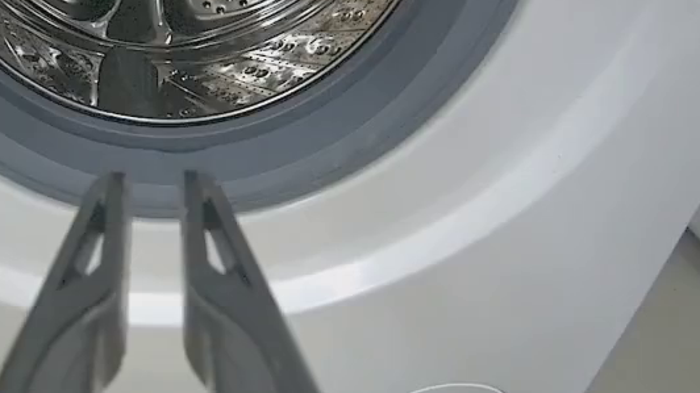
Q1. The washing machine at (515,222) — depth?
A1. The washing machine at (515,222) sits about 0.42 meters away.

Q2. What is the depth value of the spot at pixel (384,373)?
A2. 0.51 meters or so.

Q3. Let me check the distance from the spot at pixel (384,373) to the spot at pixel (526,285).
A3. I get 0.12 meters.

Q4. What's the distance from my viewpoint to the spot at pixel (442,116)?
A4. Its depth is about 0.39 meters.

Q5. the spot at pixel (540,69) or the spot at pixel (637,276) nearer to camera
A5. Pretty sure it's the spot at pixel (540,69).

